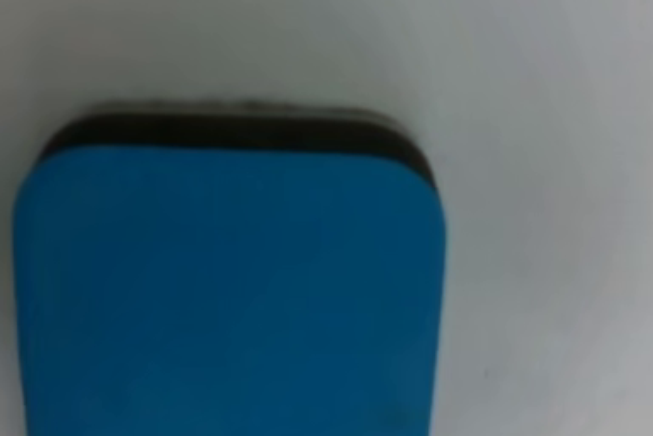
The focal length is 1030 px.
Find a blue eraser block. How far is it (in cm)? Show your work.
Position in the image: (230, 297)
Opposite edges: (19, 344), (436, 344)
Size in pixels = 436 − 19 = 417 px
True size ≈ 4.8 cm
Depth = focal length × true size / size in pixels = 1030 × 4.8 / 417 = 11.9 cm
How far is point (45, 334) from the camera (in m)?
0.12
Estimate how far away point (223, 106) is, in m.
0.12
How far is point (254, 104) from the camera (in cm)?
12.3
